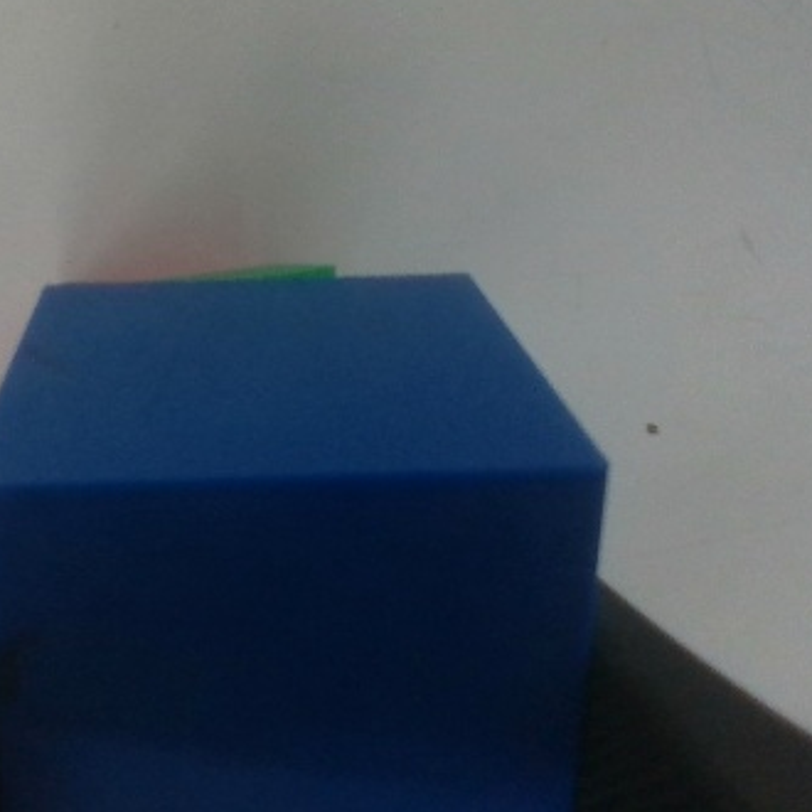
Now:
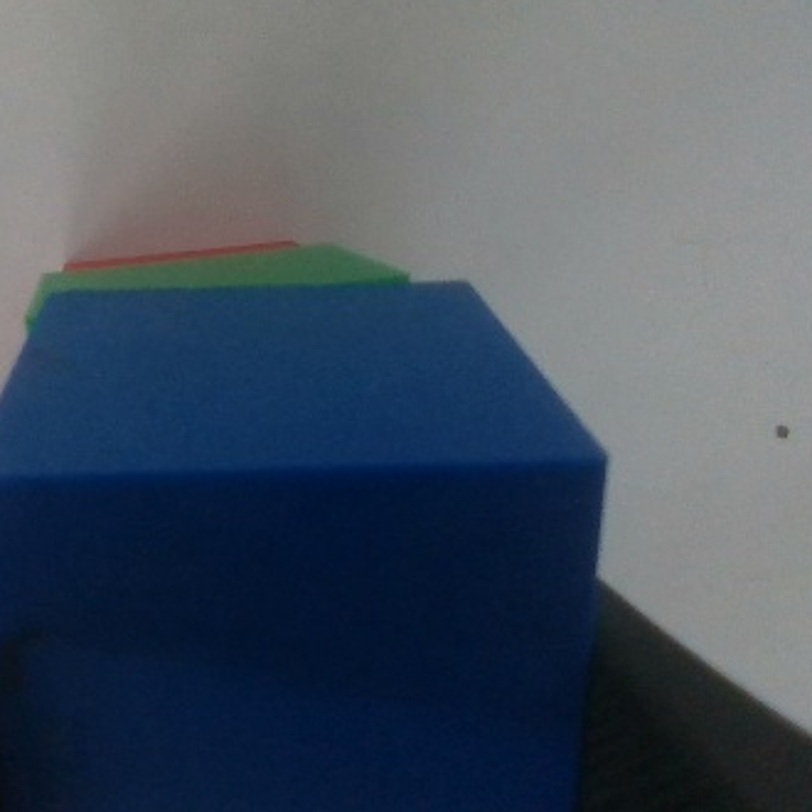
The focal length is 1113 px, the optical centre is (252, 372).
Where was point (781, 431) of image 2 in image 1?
[651, 429]
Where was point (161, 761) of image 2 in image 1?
moved
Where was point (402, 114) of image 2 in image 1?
[331, 174]
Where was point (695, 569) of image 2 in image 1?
hidden
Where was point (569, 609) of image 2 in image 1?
on the gripper
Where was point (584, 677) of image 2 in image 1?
on the gripper
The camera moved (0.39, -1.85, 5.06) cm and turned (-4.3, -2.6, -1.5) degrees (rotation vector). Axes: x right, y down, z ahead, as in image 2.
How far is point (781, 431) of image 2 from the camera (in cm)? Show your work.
Match in image 1: (651, 429)
Lens distortion: small
With the camera's turn undone = (651, 429) rotated by (4.3, 2.6, 1.5) degrees = (708, 357)
Parallax in y = 357 - 431 = -74 px
Pixels from centre = 357 - 372 = -15 px
Depth = (focal length × move down - pixels from centre × move ahead) / parallax = (1113 × (-1.85) - (-15) × 5.06) / (-74) = (-2059.05 - (-75.9)) / (-74) = -1983.15 / (-74) = 26.8 cm
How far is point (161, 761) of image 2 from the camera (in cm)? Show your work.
Match in image 1: it moved, so can't triangulate
Depth ≈ 10.4 cm
